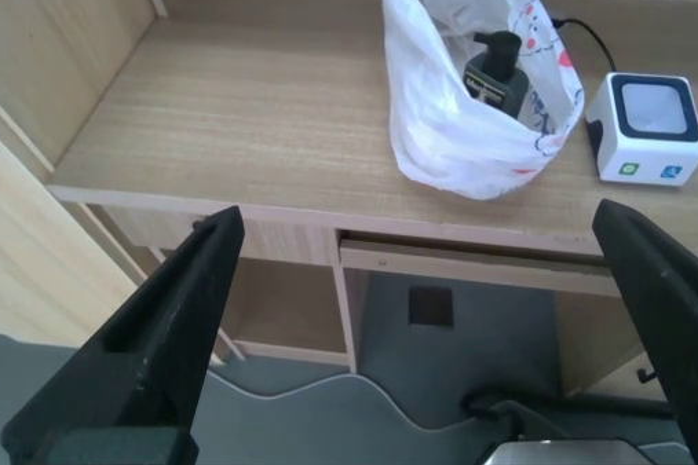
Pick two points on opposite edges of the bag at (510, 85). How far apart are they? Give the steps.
Actual size ≈ 19.1 cm
Opposite edges: (391, 93), (578, 81)
Size in the image = sqrt((578 - 391)^2 + (93 - 81)^2) = 187 px
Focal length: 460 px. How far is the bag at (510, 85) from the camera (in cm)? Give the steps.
Distance = focal length * actual size / size in the image = 460 * 19.1 / 187 = 47.0 cm
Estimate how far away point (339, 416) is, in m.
1.048
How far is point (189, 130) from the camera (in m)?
0.547
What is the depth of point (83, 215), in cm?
56.7
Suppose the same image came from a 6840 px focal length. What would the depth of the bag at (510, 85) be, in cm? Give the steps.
Distance = focal length * actual size / size in the image = 6840 * 19.1 / 187 = 698.6 cm
